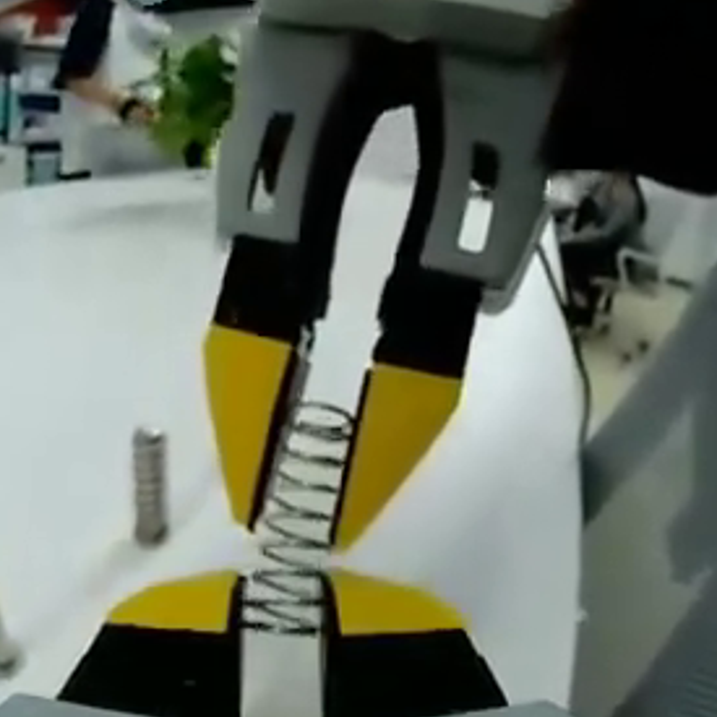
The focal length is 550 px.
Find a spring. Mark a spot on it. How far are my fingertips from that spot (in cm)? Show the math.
Where the fingertips would meet: at (312, 575), depth ≈ 11.6 cm
Spring: at (295, 522), depth ≈ 12.9 cm
Forward = object depth − fingertip depth = 12.9 − 11.6 = 1.3 cm
Right of the fingertips ≈ -0.4 cm
Down from the fingertips ≈ -0.8 cm
Straight-line distance = √(forward² + right² + down²) = √(1.3² + (-0.4)² + (-0.8)²) = 1.6 cm
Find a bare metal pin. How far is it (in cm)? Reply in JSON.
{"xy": [1, 658], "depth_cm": 14.3}
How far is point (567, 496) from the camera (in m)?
0.29
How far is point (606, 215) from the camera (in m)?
2.69
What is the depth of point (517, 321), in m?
0.60
